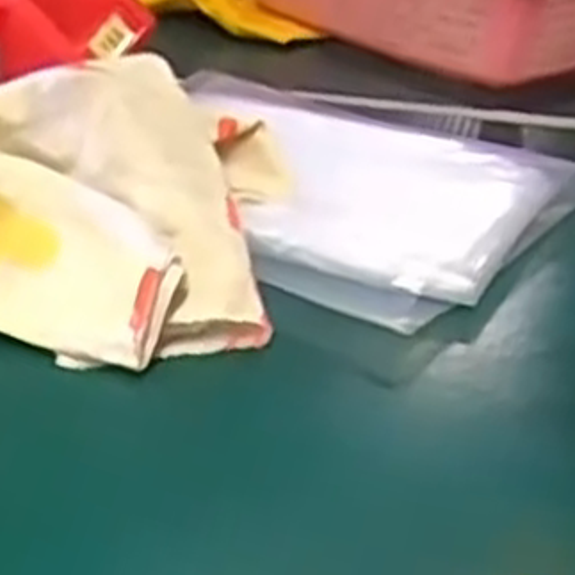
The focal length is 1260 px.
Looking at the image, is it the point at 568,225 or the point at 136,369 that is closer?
the point at 136,369

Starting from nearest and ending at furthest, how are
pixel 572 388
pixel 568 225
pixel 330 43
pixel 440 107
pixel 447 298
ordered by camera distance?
pixel 572 388 → pixel 447 298 → pixel 568 225 → pixel 440 107 → pixel 330 43

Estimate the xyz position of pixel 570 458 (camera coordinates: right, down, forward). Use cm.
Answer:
(11.0, 6.6, 48.9)

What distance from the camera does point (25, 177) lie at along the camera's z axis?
1.820ft

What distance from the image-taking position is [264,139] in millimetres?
620

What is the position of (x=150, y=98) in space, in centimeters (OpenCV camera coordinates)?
(-6.3, -8.6, 58.5)

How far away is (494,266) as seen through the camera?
0.558 meters

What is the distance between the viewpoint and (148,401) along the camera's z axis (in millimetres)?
505

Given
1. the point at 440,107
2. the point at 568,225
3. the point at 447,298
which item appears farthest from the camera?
the point at 440,107

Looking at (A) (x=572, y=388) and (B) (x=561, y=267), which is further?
(B) (x=561, y=267)

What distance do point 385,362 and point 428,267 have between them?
0.173 ft

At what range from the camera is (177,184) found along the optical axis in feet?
1.790

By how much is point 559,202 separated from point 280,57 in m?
0.260

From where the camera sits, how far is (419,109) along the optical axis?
750mm

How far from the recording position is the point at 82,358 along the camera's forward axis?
501 mm

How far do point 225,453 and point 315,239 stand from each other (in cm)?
11.5

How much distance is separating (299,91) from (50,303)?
0.934 ft

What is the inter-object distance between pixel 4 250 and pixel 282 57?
1.130 feet

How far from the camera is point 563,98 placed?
29.21 inches

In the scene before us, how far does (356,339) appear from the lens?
0.523 meters

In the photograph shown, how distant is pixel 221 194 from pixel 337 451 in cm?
13.2

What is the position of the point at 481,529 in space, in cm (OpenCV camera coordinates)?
(7.9, 9.8, 50.8)

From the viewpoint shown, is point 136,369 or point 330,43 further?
point 330,43
